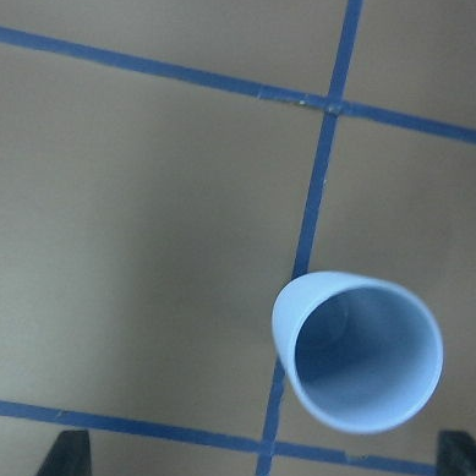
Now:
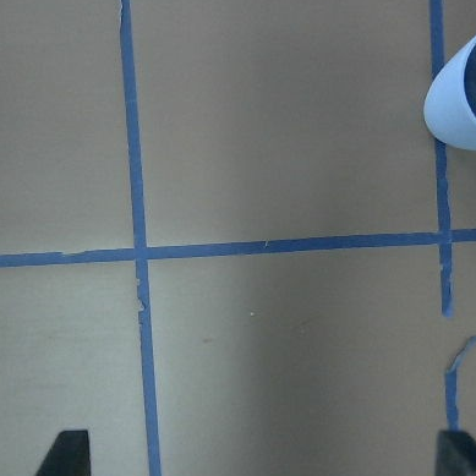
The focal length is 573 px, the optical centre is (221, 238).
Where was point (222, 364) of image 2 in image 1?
out of view
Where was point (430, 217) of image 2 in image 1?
[255, 422]
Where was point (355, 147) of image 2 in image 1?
[190, 325]
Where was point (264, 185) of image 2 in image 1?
[74, 345]
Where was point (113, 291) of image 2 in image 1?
out of view
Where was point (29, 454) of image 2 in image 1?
out of view
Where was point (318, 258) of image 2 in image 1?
[118, 443]
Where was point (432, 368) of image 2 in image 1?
out of view
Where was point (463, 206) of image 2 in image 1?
[294, 417]
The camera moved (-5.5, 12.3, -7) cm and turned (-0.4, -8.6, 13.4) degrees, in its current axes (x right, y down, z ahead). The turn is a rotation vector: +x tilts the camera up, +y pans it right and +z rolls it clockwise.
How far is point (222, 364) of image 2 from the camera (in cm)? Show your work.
Match in image 1: out of view, so can't triangulate
Estimated depth ≈ 46.7 cm
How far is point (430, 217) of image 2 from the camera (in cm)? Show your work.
Match in image 1: (255, 422)
Lens distortion: small
Without the rotation = (255, 422) rotated by (0.4, 8.6, -13.4) degrees = (385, 399)
Parallax in y = 399 − 217 = 182 px
Pixels from centre = 399 − 238 = 161 px
Depth = (focal length × move down − pixels from centre × move ahead) / parallax = (573 × 12.3 − 161 × (-7)) / 182 = (7047.9 − (-1127)) / 182 = 8174.9 / 182 = 44.9 cm
